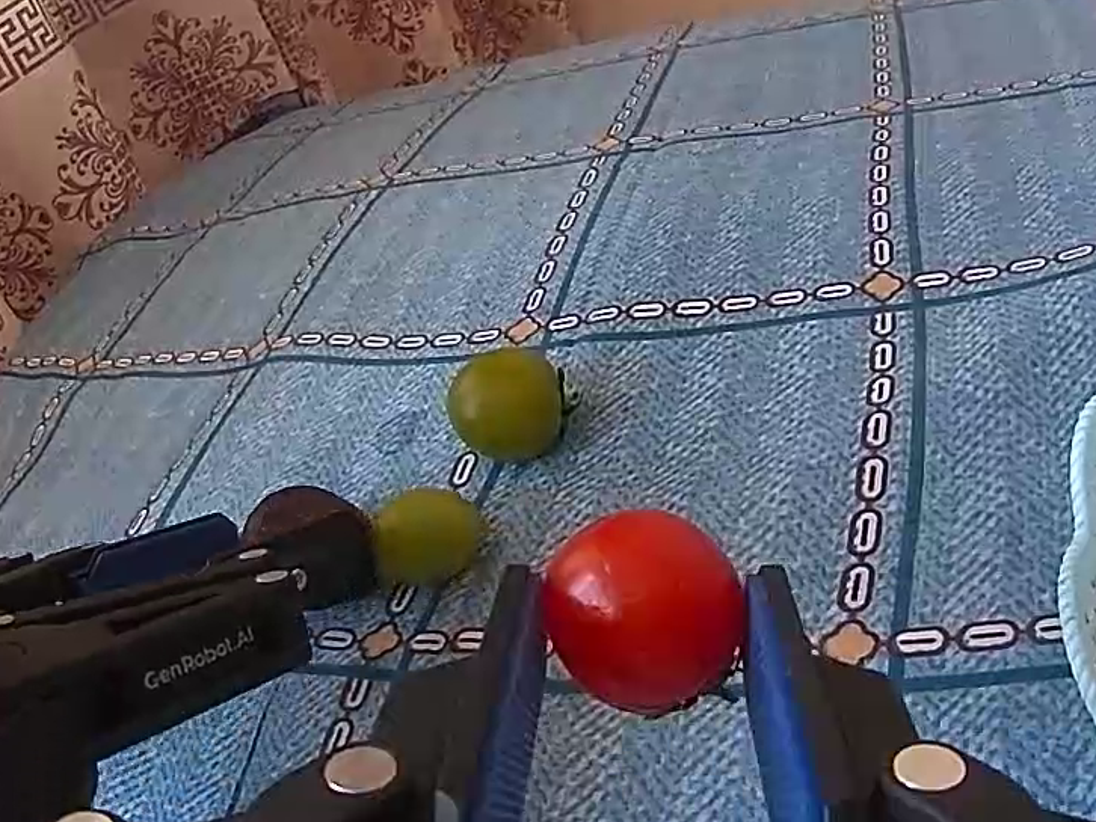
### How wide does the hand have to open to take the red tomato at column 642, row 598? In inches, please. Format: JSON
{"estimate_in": 1.0}

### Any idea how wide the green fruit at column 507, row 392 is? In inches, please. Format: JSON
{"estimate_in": 1.4}

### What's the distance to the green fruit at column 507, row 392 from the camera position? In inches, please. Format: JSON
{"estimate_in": 10.6}

